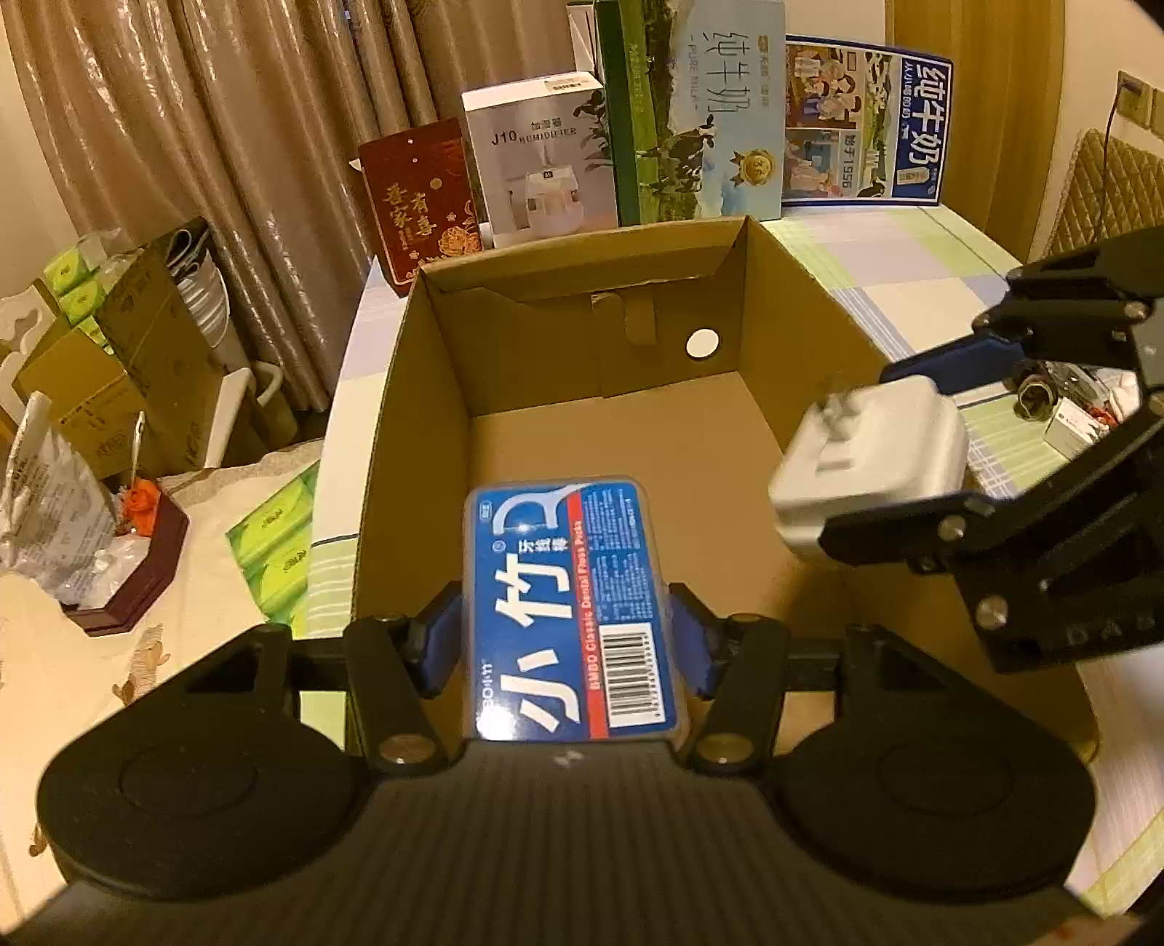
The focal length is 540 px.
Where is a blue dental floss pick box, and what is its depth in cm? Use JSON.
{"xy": [572, 605], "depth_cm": 12.9}
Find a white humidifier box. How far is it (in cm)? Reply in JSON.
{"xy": [539, 161], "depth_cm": 47.4}
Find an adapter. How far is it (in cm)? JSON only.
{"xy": [866, 466], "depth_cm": 14.0}
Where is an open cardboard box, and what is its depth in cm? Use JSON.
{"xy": [655, 452], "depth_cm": 35.4}
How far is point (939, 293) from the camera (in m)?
0.444
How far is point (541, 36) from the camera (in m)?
1.039
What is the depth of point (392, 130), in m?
1.138
